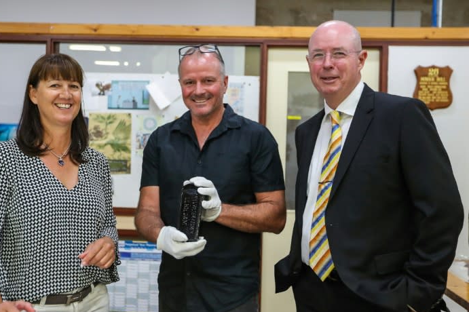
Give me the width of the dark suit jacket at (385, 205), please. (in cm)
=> Approx. 48.3 cm
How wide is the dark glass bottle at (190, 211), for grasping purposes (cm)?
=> Approx. 6.5 cm
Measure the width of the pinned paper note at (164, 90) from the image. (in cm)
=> Approx. 14.0 cm
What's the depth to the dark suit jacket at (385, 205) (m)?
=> Approx. 2.181 m
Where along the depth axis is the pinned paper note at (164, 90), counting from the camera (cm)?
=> Approx. 371.6 cm
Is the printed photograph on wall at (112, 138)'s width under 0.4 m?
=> Yes
